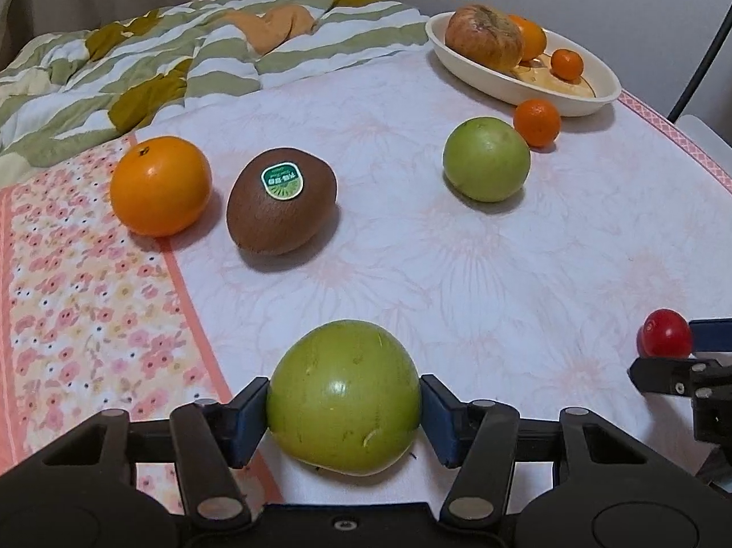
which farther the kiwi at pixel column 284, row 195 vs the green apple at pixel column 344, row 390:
kiwi
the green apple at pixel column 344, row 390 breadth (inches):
1.9
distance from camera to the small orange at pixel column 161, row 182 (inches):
7.7
